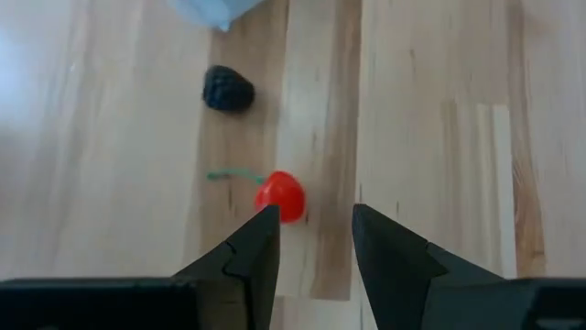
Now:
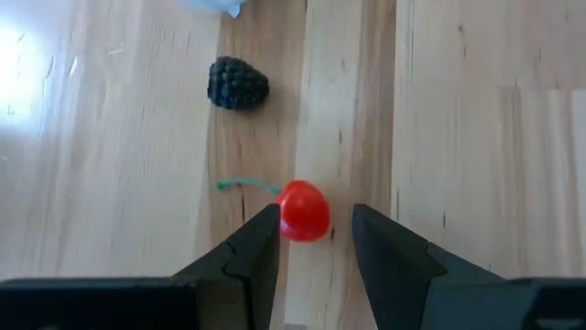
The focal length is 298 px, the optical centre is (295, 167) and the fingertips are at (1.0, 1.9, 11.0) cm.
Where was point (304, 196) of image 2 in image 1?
[284, 185]
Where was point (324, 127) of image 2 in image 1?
[301, 128]
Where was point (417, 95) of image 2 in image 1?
[377, 105]
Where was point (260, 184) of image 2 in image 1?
[246, 175]
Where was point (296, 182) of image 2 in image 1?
[277, 173]
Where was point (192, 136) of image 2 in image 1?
[186, 132]
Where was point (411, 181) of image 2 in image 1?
[371, 175]
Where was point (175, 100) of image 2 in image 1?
[170, 101]
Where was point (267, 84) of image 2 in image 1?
[253, 91]
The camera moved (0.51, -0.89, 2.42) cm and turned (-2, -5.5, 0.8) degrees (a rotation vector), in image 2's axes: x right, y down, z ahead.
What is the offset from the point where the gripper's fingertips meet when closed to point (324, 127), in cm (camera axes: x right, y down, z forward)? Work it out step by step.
In image 1: (301, 128)
Lens distortion: small
Corrected for the turn = (301, 128) rotated by (2, 5.5, -0.8) degrees = (329, 117)
Shift in y = 117 - 127 = -10 px
Pixels from centre = 117 - 167 = -50 px
Depth = (focal length * move down - pixels from centre * move ahead) / shift = (298 * (-0.89) - (-50) * 2.42) / (-10) = (-265.22 - (-121)) / (-10) = -144.22 / (-10) = 14.4 cm
Right of the camera = (x - centre x) * depth / focal length = (324 - 295) * 14.4 / 298 = 1.4 cm
Down from the camera = (y - centre y) * depth / focal length = (127 - 167) * 14.4 / 298 = -1.9 cm
Offset = (right, down, depth) - fingertips = (1.4, -1.9, 14.4) - (1.0, 1.9, 11.0) = (0.4, -3.8, 3.4) cm
Is that point where the fingertips would close? no
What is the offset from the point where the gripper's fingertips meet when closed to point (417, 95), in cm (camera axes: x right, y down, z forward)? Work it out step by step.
In image 1: (377, 105)
Lens distortion: small
Corrected for the turn = (377, 105) rotated by (2, 5.5, -0.8) degrees = (409, 90)
Shift in x = 409 - 417 = -8 px, too small to triangulate
Depth: about 13.8 cm
Right of the camera = (x - centre x) * depth / focal length = (417 - 295) * 13.8 / 298 = 5.6 cm
Down from the camera = (y - centre y) * depth / focal length = (95 - 167) * 13.8 / 298 = -3.3 cm
Offset = (right, down, depth) - fingertips = (5.6, -3.3, 13.8) - (1.0, 1.9, 11.0) = (4.6, -5.2, 2.8) cm
Is that point where the fingertips would close? no
